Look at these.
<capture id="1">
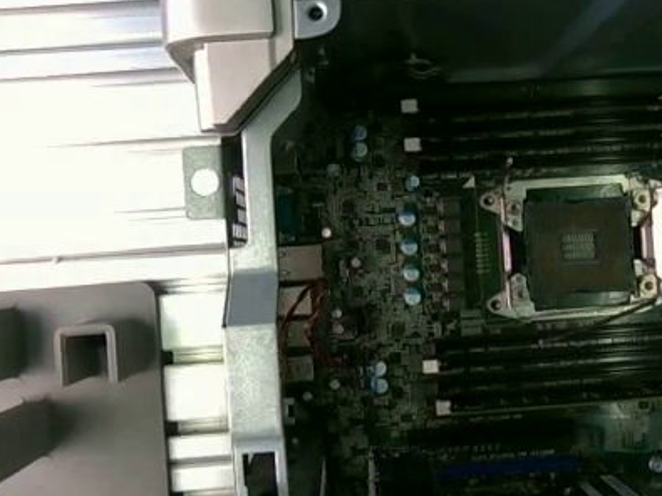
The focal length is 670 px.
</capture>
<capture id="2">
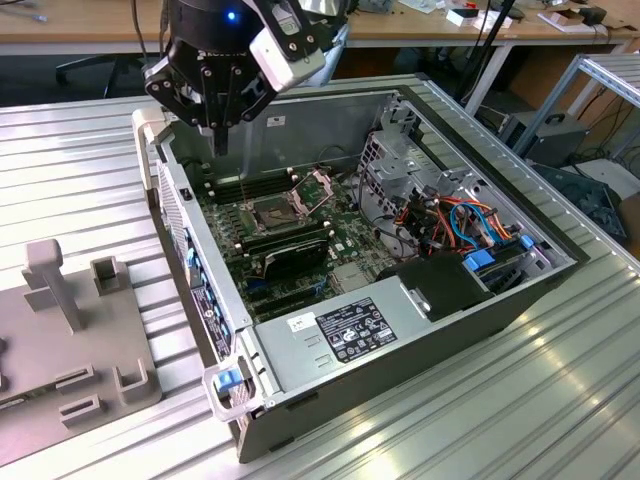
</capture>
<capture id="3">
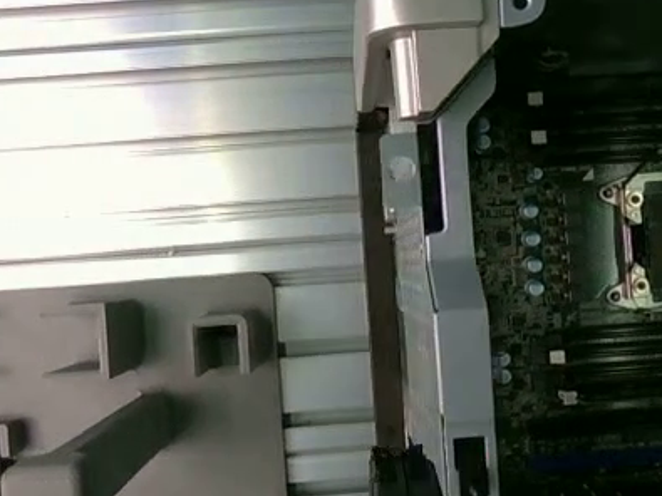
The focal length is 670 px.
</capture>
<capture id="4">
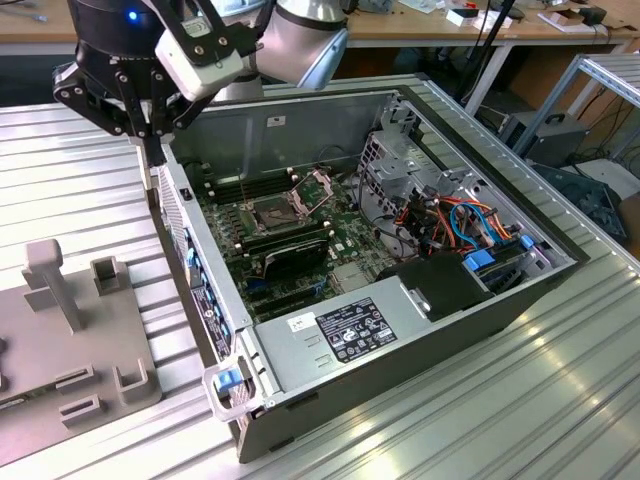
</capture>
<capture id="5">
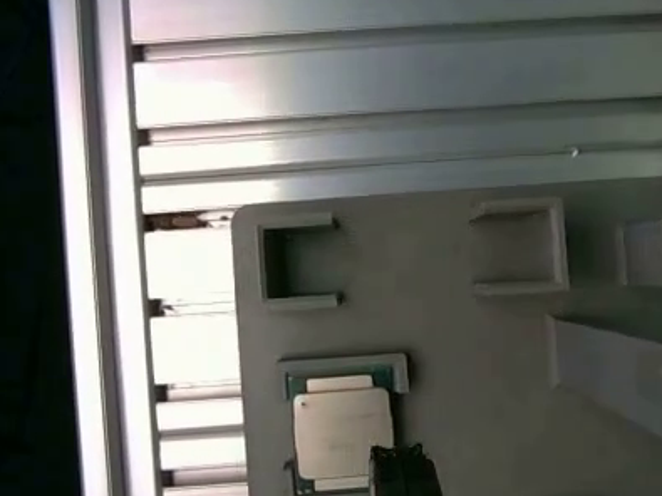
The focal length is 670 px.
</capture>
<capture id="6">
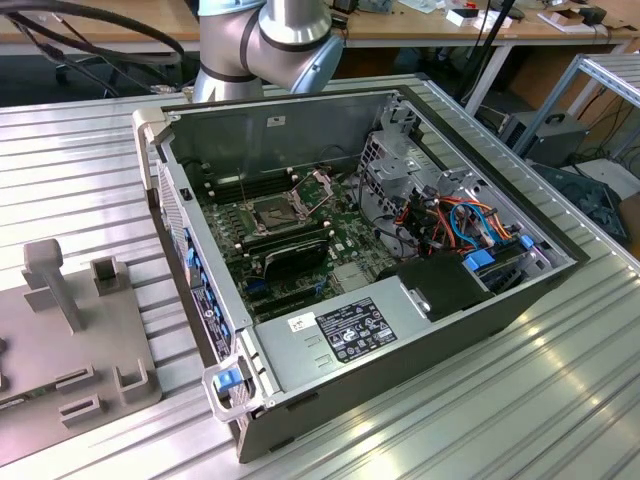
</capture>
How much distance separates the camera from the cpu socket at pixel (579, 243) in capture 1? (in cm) 35.1 cm
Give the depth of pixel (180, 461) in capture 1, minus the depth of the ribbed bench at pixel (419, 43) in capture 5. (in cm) 6.1 cm
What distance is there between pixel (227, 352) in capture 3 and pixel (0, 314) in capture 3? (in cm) 12.9 cm
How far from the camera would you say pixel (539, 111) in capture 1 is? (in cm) 35.4 cm
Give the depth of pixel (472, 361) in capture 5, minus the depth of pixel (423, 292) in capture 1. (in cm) -5.2 cm
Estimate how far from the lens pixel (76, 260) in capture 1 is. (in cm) 37.9 cm
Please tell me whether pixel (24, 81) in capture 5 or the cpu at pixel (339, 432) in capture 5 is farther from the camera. pixel (24, 81) in capture 5
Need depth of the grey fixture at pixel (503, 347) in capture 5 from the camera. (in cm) 30.0 cm
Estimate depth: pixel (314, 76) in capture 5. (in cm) 31.3 cm
